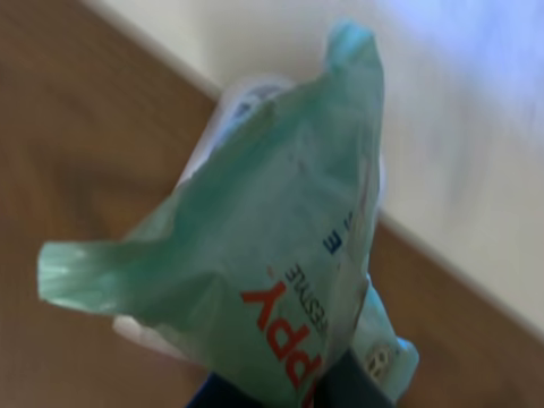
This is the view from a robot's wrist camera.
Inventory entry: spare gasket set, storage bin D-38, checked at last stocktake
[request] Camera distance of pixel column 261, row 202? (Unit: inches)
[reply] 3.0 inches
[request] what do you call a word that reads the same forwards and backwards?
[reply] a palindrome
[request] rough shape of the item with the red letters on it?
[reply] roughly triangular, with pointed corners
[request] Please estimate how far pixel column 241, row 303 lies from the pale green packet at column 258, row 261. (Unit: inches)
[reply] 0.3 inches
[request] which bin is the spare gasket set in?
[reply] bin D-38
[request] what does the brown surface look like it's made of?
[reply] It looks like wood or a wood-effect finish.
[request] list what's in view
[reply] A pale green packet with red and dark lettering, a whitish item partly hidden behind it, a brown surface, a pale surface and dark gripper parts at the bottom edge.
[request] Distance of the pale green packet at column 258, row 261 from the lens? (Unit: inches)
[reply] 2.8 inches
